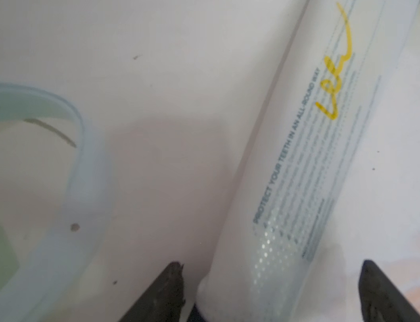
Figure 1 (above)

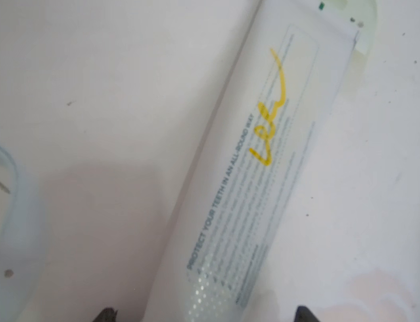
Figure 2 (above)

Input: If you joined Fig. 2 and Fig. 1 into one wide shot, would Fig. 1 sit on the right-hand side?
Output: no
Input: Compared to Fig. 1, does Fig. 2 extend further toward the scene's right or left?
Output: right
